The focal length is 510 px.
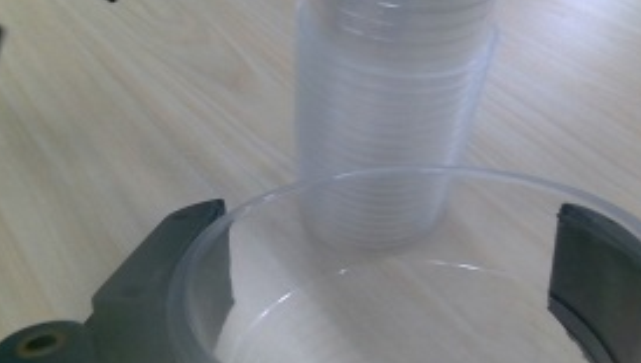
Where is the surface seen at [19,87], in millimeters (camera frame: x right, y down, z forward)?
(-170, -53, 297)

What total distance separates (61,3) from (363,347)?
322 millimetres

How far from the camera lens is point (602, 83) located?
32.0 centimetres

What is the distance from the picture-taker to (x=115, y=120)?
0.914ft

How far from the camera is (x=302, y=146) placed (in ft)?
0.69

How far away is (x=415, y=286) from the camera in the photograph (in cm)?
20.9

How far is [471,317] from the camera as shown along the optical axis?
0.20 meters

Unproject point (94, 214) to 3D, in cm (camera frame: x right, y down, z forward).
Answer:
(-10.1, 1.5, 23.2)

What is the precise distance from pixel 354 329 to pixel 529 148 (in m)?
0.15

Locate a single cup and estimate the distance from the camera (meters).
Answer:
[436,345], 0.191 meters

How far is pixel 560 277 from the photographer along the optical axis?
0.12 m

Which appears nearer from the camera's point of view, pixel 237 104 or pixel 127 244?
pixel 127 244

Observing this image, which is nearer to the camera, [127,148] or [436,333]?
[436,333]

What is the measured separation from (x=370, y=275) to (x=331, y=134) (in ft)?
0.21

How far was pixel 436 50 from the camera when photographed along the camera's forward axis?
15.4 centimetres

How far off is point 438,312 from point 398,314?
0.64 inches

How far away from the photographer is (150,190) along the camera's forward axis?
0.24 meters

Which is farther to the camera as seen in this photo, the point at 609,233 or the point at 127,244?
the point at 127,244
